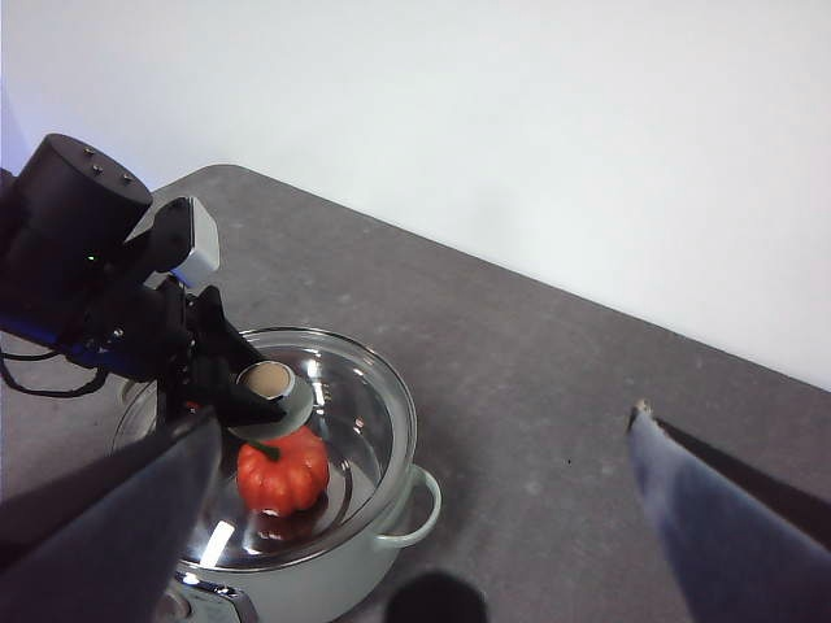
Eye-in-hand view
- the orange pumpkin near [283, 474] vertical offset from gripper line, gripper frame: Down by 23.3 cm
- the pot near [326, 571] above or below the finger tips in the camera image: Below
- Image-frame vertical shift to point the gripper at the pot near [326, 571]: Down
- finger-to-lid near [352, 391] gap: 43.6 cm
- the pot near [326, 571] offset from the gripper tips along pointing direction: 21.3 cm
